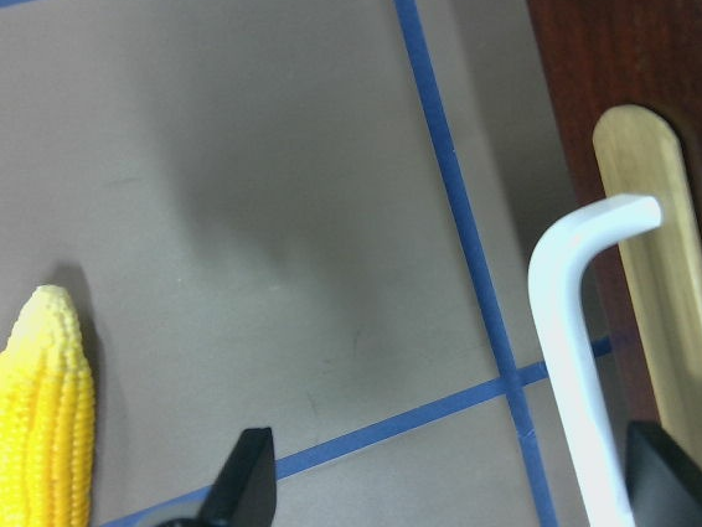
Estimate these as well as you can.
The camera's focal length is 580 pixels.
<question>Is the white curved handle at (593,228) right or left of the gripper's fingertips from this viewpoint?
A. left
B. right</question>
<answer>B</answer>
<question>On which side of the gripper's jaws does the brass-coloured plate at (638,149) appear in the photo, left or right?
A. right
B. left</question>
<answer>A</answer>
